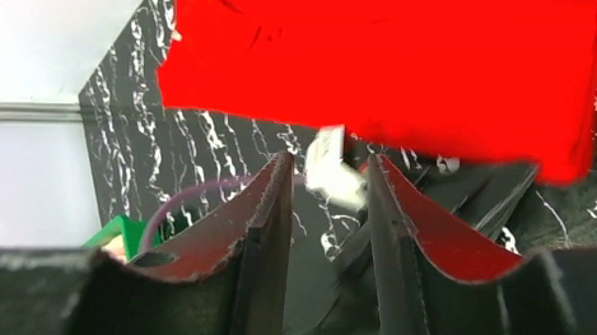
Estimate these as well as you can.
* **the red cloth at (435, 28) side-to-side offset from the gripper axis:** 9.3 cm to the right
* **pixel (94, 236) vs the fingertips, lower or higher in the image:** lower
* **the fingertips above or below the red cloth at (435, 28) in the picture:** below
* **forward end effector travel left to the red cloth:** 25.5 cm
